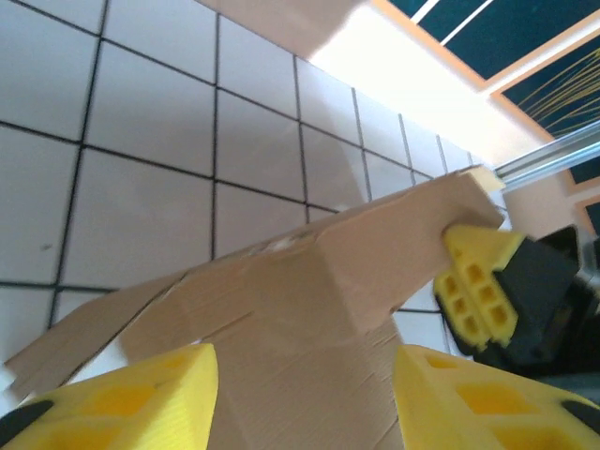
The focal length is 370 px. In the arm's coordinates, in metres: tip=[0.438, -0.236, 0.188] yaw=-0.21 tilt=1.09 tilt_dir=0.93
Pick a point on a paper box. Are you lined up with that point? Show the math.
Paper box: at (310, 308)
Spot straight below the gripper: (111, 390)
Gap right in the picture ≈ 0.043 m
Gap up in the picture ≈ 0.031 m
Picture right, in the arm's axes = (cos(yaw), sin(yaw)) = (cos(-0.21), sin(-0.21)) = (0.978, -0.208)
Picture up, in the arm's axes = (-sin(yaw), cos(yaw)) = (0.208, 0.978)
Move = gap right × picture right + gap up × picture up = 0.043 × (0.978, -0.208) + 0.031 × (0.208, 0.978) = (0.049, 0.021) m
Goal = tip + move = (0.438, -0.236) + (0.049, 0.021) = (0.487, -0.215) m
Length of the move = √(0.049² + 0.021²) = 0.053 m
Lined up (within 0.02 m)? 0.053 ≥ 0.02, so no
